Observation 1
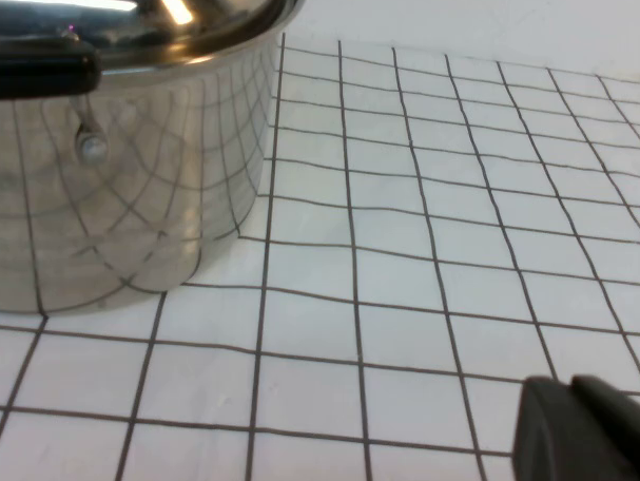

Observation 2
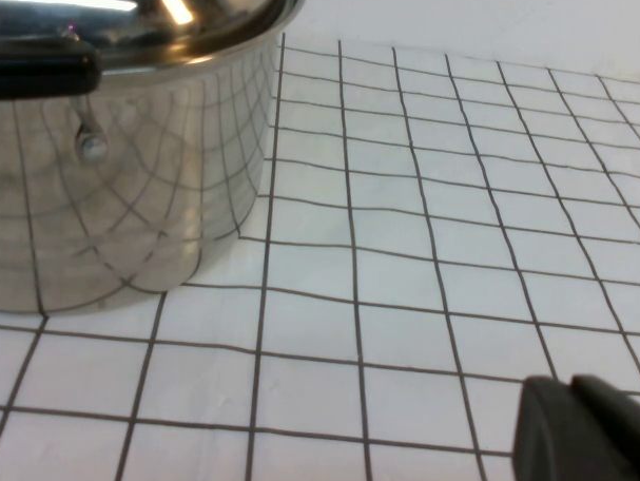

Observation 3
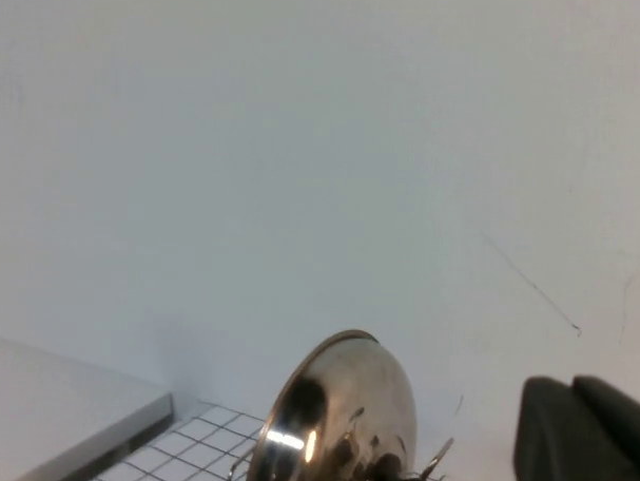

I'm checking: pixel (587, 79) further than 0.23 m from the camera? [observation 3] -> Yes
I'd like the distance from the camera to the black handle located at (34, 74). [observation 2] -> Its depth is about 0.175 m.
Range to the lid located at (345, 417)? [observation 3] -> Roughly 0.440 m.
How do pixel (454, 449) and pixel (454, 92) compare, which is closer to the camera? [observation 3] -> Pixel (454, 92).
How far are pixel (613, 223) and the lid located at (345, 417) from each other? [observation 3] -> Close to 0.267 m.
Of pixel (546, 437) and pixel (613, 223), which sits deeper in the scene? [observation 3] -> Pixel (613, 223) is the more distant one.
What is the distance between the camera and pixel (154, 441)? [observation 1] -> Pixel (154, 441) sits about 0.247 m away.
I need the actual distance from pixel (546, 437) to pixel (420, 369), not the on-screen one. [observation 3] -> Best guess: 0.577 m.
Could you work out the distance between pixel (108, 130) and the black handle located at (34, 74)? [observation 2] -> My estimate is 0.043 m.
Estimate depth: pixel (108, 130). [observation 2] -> 0.217 m or so.
